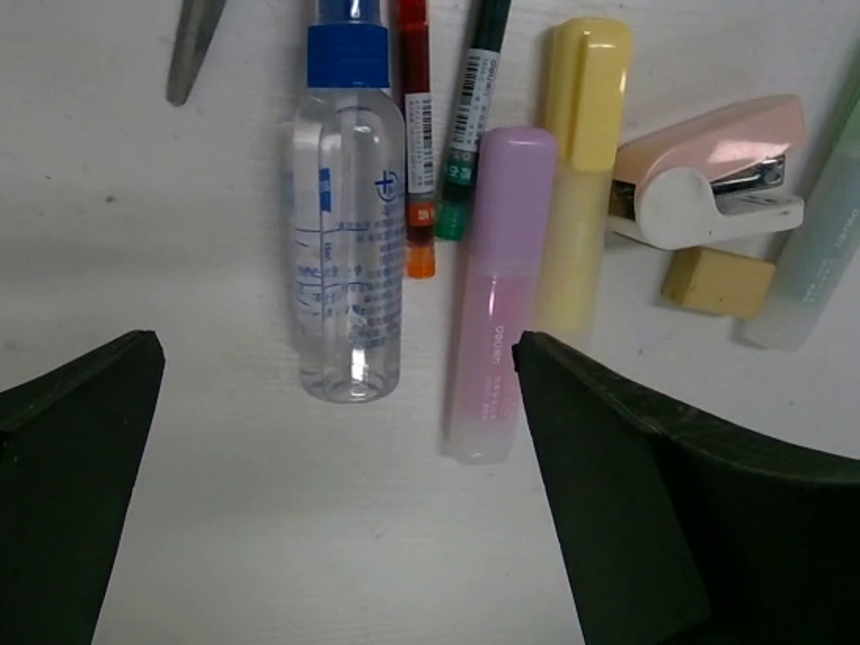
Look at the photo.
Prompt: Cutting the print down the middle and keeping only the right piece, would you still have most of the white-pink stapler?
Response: yes

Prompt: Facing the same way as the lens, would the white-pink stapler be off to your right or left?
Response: right

